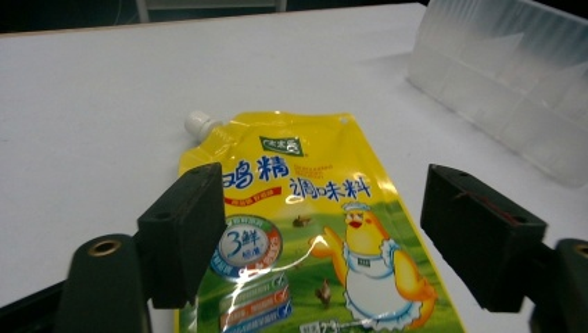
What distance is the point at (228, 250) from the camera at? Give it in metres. 0.163 metres
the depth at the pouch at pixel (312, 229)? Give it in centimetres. 17.6 centimetres
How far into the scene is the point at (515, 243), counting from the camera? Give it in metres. 0.066 metres
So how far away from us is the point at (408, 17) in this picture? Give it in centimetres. 54.2 centimetres
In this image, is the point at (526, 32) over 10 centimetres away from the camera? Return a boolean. true
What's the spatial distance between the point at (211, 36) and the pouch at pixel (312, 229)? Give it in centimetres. 31.2 centimetres
